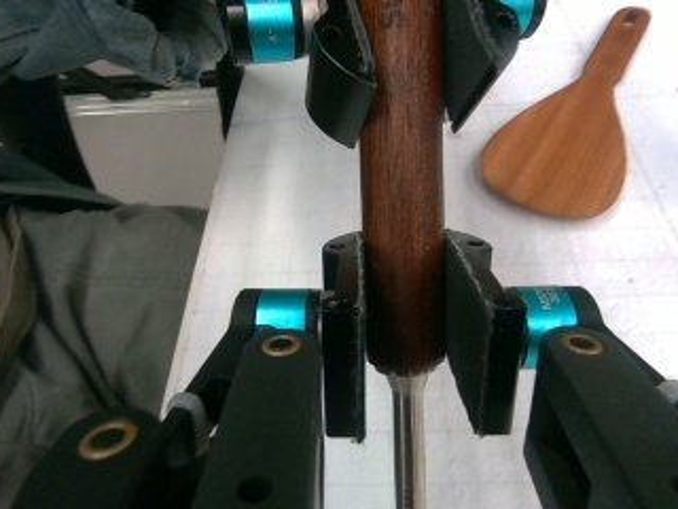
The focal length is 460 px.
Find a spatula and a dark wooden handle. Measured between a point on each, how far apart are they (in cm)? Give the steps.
Spatula: at (554, 158), depth ≈ 25.9 cm
Dark wooden handle: at (401, 153), depth ≈ 8.8 cm
Difference in the image plane ≈ 10.8 cm
Depth difference = 25.9 − 8.8 = 17.1 cm
Total distance = √(difference in the image plane² + depth difference²) = √(10.8² + 17.1²) = 20.2 cm
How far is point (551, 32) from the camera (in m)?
0.343
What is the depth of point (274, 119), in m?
0.308
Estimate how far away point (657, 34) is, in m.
0.331
